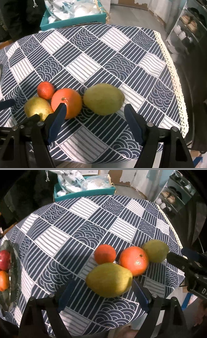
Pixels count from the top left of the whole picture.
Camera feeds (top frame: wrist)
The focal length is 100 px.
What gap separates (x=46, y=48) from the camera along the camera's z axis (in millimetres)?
263

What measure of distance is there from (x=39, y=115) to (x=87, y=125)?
10.1 cm

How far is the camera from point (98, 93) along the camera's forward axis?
0.17 m

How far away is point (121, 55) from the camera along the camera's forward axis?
0.28 meters

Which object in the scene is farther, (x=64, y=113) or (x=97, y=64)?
(x=97, y=64)

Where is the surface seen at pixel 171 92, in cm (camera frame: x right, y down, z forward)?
(19.7, 2.6, 22.1)

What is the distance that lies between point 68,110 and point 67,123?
50 millimetres

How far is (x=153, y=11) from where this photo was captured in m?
1.11

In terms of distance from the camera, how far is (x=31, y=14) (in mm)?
348

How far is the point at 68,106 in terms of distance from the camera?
16.2 cm

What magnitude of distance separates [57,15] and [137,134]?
577 millimetres

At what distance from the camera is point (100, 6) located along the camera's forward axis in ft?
1.13

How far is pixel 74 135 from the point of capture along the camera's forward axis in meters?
0.17

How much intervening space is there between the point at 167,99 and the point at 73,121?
245mm

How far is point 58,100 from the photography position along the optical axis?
0.16 m

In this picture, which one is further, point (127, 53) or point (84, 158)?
point (127, 53)

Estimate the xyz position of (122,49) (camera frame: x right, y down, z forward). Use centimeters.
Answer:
(6.0, -10.6, 28.2)

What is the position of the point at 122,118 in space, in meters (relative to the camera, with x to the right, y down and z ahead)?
(0.045, 0.080, 0.206)

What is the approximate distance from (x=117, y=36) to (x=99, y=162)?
1.153 feet

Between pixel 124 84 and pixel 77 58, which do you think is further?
pixel 77 58

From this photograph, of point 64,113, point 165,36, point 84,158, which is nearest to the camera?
point 64,113

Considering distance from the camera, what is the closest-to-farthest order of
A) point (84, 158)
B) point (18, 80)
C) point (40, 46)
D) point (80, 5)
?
point (84, 158) → point (18, 80) → point (40, 46) → point (80, 5)

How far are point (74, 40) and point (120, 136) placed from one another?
30.4cm
